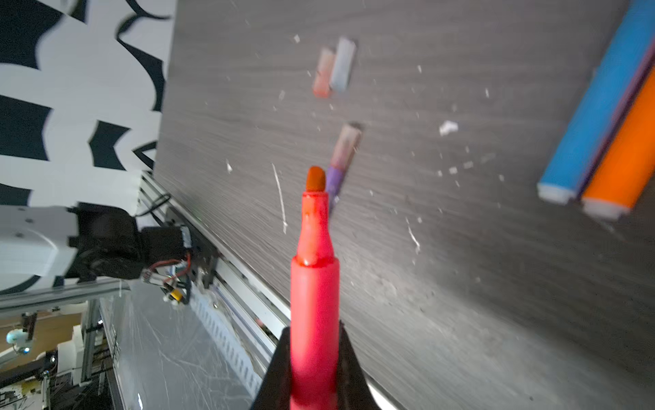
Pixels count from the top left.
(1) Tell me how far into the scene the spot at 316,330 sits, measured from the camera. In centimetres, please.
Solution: Approx. 6.3 centimetres
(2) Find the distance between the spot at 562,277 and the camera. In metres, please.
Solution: Approx. 0.123 metres
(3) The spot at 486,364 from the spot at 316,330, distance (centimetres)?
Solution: Approx. 14.6 centimetres
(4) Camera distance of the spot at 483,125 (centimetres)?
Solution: Approx. 14.7 centimetres
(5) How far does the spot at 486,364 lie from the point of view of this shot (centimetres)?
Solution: Approx. 14.2 centimetres
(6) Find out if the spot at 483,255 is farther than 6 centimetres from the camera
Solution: Yes
